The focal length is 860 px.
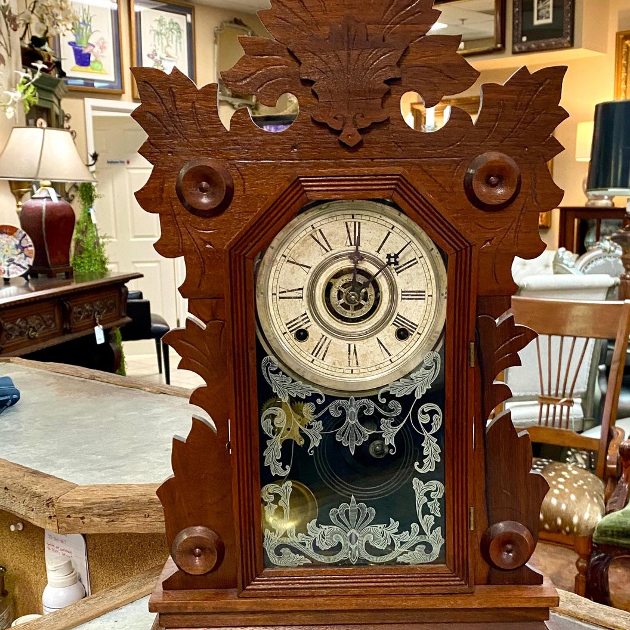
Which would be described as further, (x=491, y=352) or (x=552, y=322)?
(x=552, y=322)

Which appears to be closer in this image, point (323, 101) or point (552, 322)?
point (323, 101)

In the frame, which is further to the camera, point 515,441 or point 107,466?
point 107,466

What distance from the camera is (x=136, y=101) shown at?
6664mm

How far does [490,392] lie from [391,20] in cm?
37

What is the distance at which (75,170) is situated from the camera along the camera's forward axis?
4.55 m

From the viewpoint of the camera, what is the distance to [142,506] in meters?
1.12

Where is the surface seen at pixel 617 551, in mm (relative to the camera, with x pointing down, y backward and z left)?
(608, -2158, -778)

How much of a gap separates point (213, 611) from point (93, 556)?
48 cm

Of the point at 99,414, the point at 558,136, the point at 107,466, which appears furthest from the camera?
the point at 558,136

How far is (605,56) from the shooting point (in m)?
6.89

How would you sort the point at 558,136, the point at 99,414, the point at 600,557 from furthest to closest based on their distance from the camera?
the point at 558,136
the point at 600,557
the point at 99,414

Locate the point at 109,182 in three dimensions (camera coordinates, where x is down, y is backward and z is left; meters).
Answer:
(-1.07, -7.07, 1.66)

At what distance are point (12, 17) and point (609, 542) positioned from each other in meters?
4.03

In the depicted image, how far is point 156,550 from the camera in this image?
4.09 feet

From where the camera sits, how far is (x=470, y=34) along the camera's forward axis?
6983 millimetres

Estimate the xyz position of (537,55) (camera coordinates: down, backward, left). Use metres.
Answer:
(-2.00, -6.67, -1.72)

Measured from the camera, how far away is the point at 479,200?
2.69 feet

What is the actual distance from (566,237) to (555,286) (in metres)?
3.88

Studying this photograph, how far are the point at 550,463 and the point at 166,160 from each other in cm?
216

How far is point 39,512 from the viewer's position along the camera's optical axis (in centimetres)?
113

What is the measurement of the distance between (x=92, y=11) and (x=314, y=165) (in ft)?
20.3

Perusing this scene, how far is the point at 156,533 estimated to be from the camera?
4.00ft
